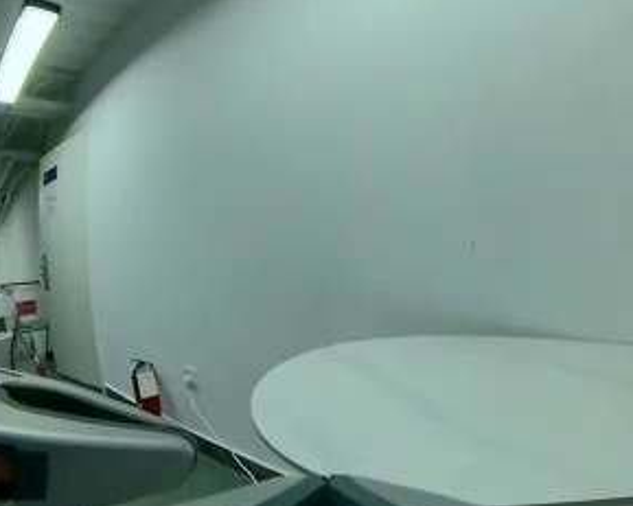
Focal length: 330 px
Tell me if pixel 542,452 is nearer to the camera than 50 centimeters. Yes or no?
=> yes
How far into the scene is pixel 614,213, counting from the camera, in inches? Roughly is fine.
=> Roughly 22 inches.
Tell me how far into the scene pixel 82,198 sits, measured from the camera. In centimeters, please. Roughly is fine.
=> About 215 centimeters from the camera.
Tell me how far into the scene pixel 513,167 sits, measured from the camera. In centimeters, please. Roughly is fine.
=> It's roughly 70 centimeters from the lens.
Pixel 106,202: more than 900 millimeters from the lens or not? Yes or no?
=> yes
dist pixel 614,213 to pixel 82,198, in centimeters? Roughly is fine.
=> Just about 281 centimeters.
